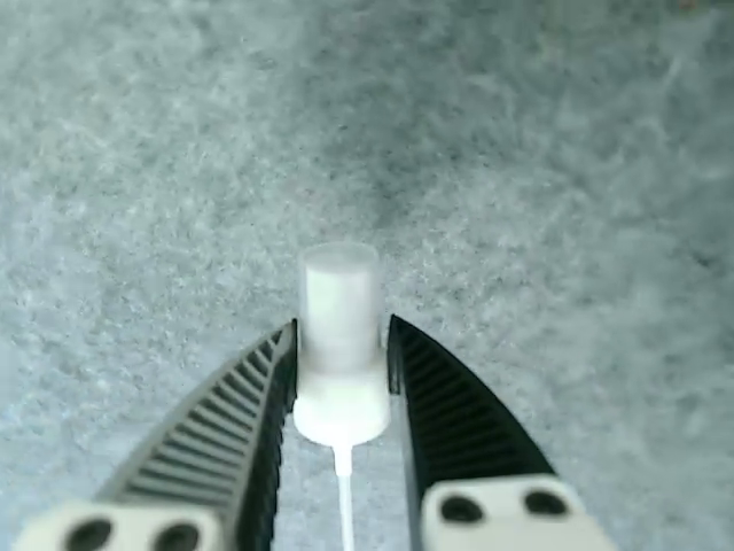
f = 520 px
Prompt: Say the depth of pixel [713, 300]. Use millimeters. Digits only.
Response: 165

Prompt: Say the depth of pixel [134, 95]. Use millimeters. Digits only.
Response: 172

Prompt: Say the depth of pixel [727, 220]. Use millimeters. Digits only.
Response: 157

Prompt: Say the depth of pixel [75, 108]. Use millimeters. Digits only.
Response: 176

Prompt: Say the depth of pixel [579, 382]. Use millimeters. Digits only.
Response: 179

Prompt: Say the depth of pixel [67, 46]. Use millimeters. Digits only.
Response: 170

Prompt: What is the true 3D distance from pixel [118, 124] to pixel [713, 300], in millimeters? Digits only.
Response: 203

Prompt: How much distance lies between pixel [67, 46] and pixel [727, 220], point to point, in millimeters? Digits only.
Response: 217

